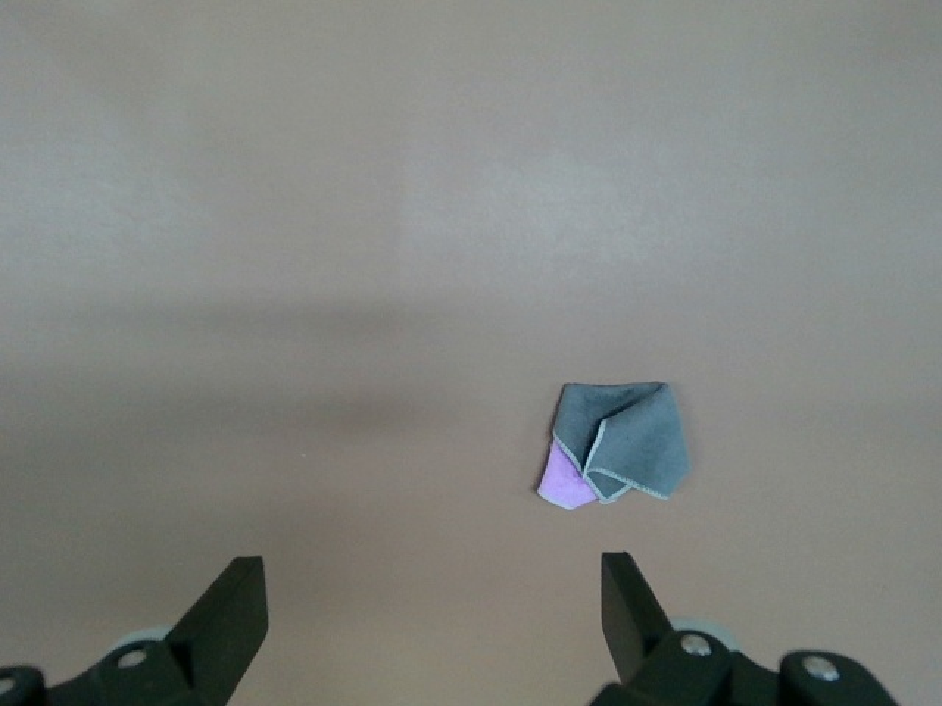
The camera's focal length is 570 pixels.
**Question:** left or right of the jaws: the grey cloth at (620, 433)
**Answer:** Right.

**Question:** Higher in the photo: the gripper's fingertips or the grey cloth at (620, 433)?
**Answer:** The grey cloth at (620, 433).

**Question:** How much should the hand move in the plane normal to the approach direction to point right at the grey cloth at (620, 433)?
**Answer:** Right 158 mm, then down 63 mm.

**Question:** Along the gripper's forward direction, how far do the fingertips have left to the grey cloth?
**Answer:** 391 mm.

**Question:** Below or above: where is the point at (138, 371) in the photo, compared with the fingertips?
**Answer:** Above.

